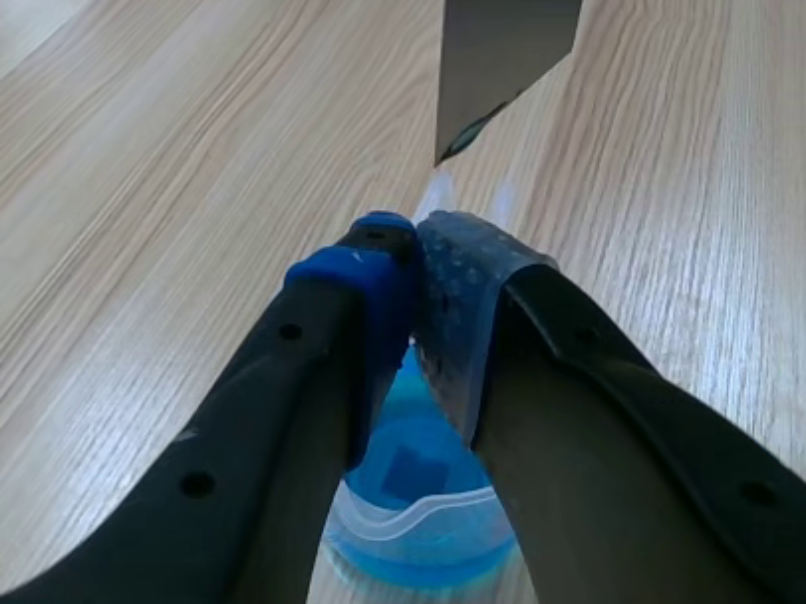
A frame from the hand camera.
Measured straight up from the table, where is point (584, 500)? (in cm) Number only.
18.1
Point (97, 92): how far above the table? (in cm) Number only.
0.0
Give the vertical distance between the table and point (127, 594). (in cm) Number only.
20.4
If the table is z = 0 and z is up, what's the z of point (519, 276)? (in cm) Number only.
18.6
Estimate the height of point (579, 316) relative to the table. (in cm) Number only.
18.8
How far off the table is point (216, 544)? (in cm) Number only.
20.1
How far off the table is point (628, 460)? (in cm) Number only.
19.2
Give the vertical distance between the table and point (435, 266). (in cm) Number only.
17.6
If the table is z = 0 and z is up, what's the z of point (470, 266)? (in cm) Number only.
18.2
